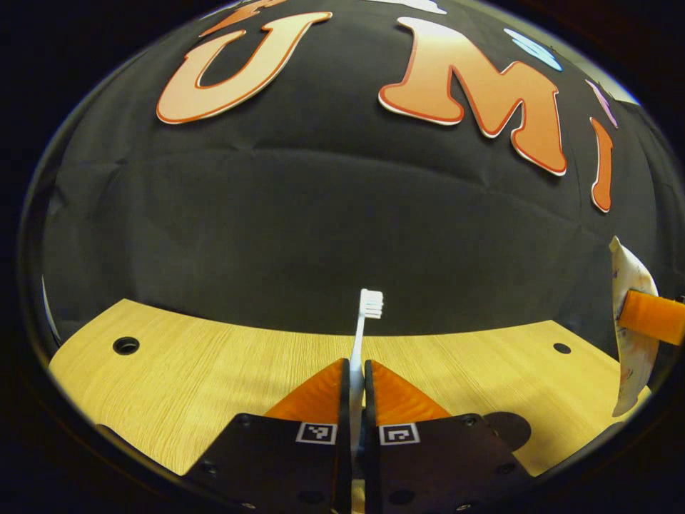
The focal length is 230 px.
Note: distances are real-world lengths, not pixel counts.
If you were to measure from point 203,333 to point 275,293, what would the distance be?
168mm

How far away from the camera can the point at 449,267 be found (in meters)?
0.332

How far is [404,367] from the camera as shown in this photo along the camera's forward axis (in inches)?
12.35

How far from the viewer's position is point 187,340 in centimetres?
29.8

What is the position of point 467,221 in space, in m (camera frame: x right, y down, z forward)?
(0.187, -0.062, 0.304)

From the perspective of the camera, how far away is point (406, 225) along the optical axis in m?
0.309

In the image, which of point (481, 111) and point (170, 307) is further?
point (170, 307)

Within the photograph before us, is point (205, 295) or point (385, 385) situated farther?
point (205, 295)

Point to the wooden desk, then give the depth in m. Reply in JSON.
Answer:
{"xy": [196, 378], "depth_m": 0.226}

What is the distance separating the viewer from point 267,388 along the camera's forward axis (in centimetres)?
24.3

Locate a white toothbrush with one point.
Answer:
(370, 304)

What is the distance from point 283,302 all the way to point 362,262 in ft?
0.484

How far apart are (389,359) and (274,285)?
0.753 feet

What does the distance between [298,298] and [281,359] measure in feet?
0.372

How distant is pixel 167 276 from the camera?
1.118 ft

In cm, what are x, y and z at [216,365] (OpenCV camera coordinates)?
(-18.8, 17.9, 26.3)

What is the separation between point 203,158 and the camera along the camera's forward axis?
10.67 inches

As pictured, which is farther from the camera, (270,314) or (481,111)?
(270,314)

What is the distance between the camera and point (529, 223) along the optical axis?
0.980 ft
